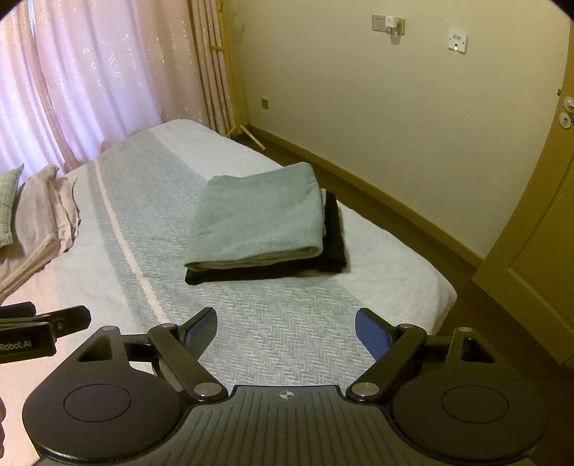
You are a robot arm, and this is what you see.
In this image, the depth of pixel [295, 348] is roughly 37 cm.
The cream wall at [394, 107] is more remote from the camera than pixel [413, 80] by 16 cm.
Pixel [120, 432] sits 4 cm from the camera.
